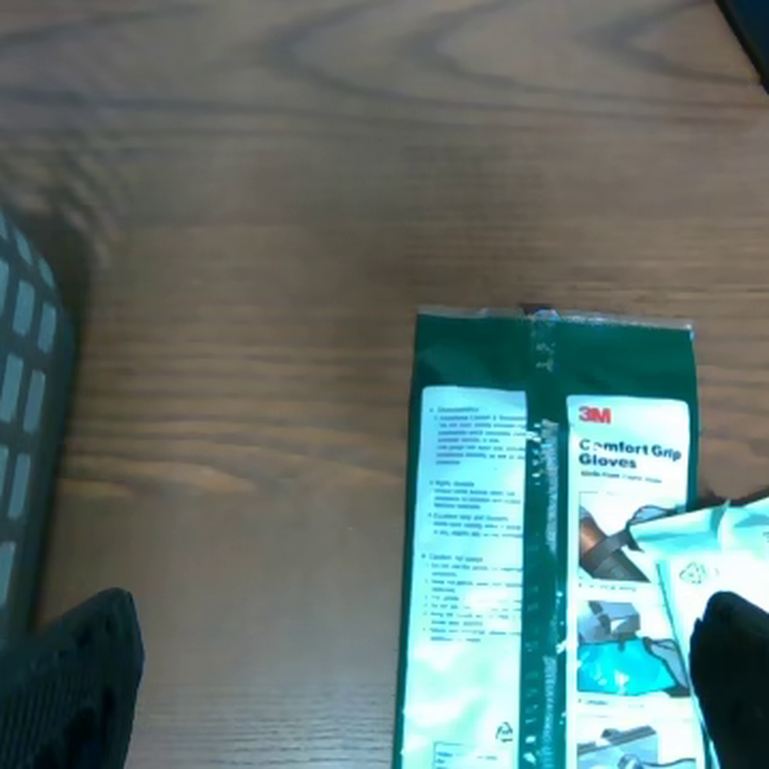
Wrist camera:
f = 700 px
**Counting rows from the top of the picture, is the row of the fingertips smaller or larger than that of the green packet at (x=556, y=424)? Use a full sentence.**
The row number is larger for the fingertips.

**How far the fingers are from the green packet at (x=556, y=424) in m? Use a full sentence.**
Measured at the fingertips, my distance to the green packet at (x=556, y=424) is 0.247 meters.

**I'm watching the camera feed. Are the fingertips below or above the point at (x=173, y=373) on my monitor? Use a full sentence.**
The fingertips appear below the point at (x=173, y=373) in the image.

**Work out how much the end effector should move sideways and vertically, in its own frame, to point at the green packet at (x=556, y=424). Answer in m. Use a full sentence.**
To line the gripper up with the green packet at (x=556, y=424) in its own frame, it should move 0.069 meters to the right and 0.091 meters down.

